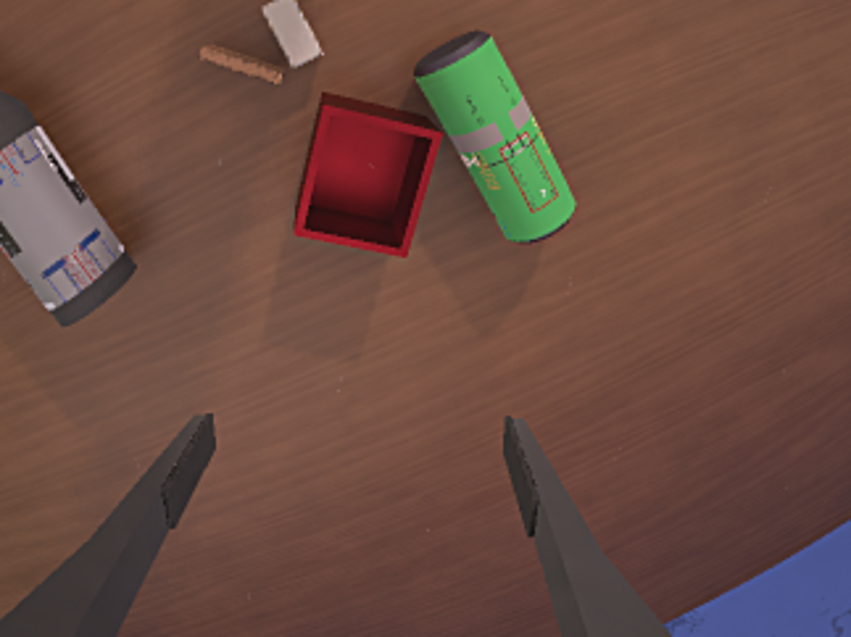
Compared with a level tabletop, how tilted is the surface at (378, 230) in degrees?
88

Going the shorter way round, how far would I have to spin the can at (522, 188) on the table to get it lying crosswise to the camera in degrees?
61

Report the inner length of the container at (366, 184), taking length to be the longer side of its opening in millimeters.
70

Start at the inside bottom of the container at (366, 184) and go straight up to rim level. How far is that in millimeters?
51

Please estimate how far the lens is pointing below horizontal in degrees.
61

